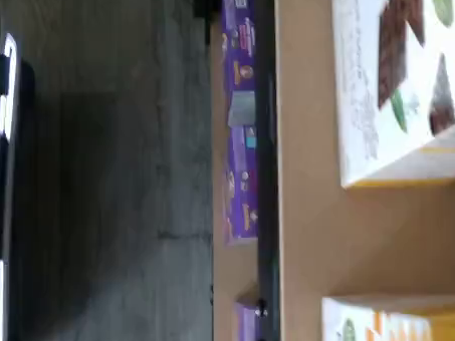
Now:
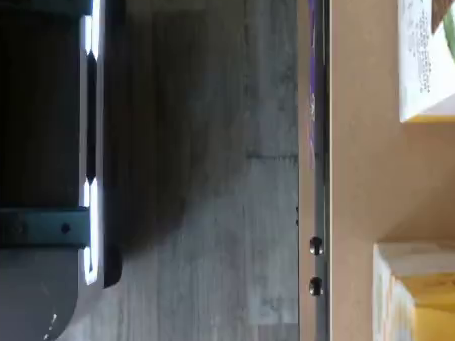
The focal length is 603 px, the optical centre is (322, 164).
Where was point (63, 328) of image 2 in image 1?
out of view
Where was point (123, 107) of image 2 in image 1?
[25, 189]
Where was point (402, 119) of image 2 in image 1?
[345, 184]
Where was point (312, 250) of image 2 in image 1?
[257, 312]
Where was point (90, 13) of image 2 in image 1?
[6, 93]
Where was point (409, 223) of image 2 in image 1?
[354, 278]
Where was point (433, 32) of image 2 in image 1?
[380, 108]
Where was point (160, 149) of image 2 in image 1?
[65, 232]
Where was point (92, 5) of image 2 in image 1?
[8, 85]
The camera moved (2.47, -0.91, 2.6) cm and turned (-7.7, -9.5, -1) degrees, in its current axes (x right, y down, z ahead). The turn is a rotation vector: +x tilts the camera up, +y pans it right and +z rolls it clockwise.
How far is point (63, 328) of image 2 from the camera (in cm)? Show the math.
Match in image 1: out of view, so can't triangulate
Depth ≈ 62.8 cm
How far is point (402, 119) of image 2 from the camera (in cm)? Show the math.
Match in image 1: (345, 184)
Lens distortion: small
With the camera's turn undone = (345, 184) rotated by (7.7, 9.5, 1) degrees = (448, 103)
Disparity in x = 448 - 402 = 46 px
Pixels from centre = 448 - 322 = 126 px
Depth = (focal length * move right - pixels from centre * move ahead) / disparity = (603 * 2.47 - 126 * 2.6) / 46 = (1489.41 - 327.6) / 46 = 1161.81 / 46 = 25.3 cm
